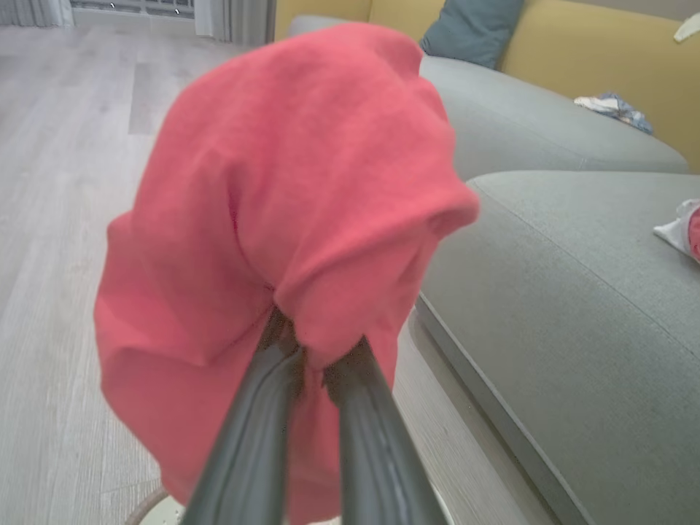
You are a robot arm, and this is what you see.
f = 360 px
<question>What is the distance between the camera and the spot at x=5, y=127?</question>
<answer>1083 millimeters</answer>
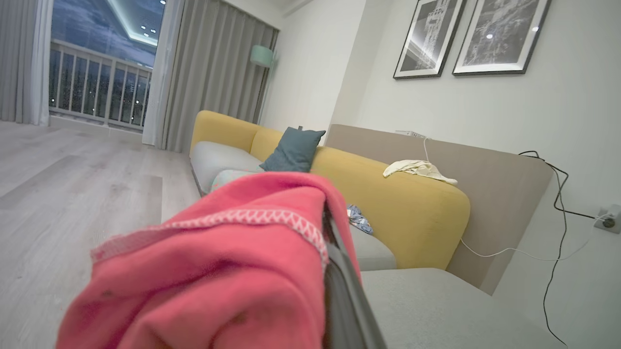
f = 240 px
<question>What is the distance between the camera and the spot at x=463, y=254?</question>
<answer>1046 millimeters</answer>
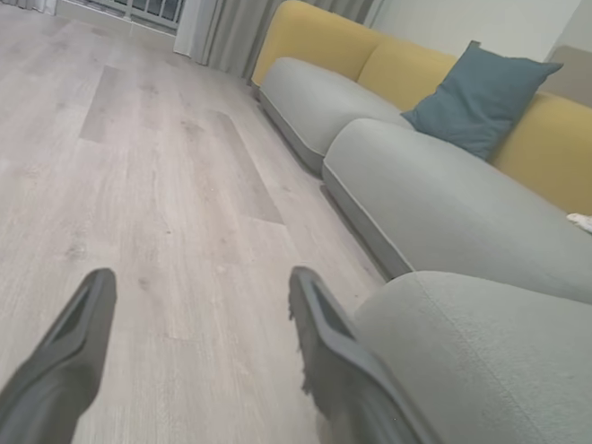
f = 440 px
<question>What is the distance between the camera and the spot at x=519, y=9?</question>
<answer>2393 millimeters</answer>
